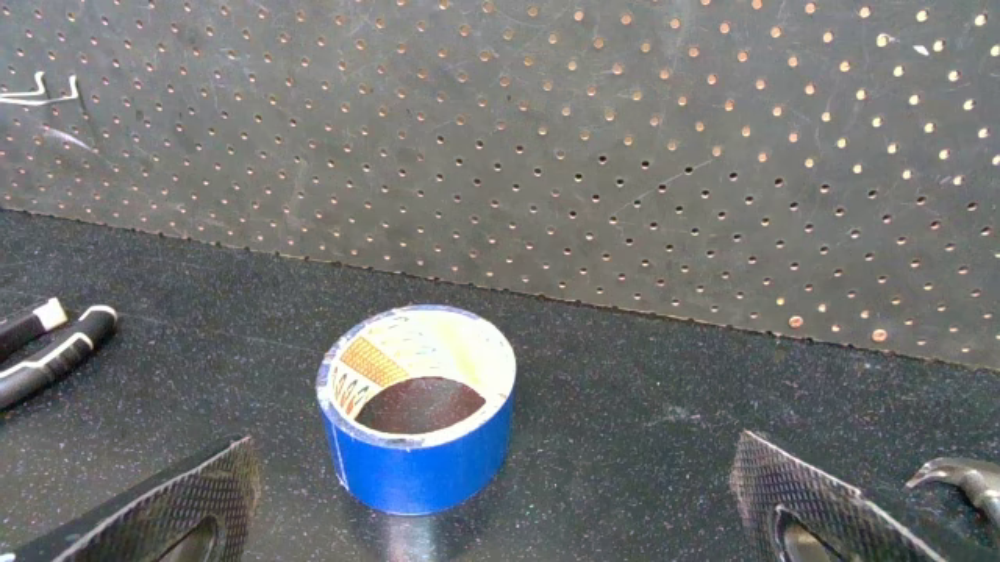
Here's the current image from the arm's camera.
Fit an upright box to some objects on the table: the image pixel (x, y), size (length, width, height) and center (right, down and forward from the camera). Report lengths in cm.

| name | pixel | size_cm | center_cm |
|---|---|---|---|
| blue tape roll | [391, 473] | [8.6, 8.4, 4.8] | [-3.7, 6.0, 24.4] |

